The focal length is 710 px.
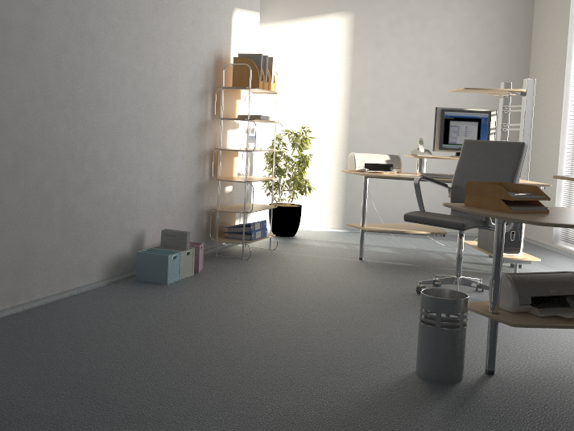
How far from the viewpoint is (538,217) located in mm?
3064

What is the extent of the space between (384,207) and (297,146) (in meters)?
1.37

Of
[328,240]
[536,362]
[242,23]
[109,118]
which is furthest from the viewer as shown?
[328,240]

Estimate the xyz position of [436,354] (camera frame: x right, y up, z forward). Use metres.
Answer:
(0.64, -0.59, 3.11)

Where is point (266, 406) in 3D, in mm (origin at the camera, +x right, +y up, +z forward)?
(-77, -725, 2751)

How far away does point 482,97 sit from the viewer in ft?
25.3

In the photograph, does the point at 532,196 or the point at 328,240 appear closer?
the point at 532,196

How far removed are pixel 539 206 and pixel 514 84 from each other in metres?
4.86

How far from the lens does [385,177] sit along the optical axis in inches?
221

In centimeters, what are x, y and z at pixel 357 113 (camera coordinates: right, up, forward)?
(75, 109, 760)

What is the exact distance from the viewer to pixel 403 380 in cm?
312

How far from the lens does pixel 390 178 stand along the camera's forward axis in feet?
19.3

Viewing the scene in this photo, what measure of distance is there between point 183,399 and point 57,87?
2127 millimetres

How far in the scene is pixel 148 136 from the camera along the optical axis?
499cm

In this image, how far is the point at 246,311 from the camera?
415 centimetres

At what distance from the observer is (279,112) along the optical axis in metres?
7.51

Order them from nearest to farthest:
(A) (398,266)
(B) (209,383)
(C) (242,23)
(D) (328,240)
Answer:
(B) (209,383)
(A) (398,266)
(C) (242,23)
(D) (328,240)

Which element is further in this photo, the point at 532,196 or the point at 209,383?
the point at 532,196

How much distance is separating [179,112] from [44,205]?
5.31 feet

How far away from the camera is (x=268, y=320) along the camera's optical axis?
3980mm

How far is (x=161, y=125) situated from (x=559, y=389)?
10.6 feet

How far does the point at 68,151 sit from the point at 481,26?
5.09m

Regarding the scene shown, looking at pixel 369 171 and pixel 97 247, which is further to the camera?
pixel 369 171
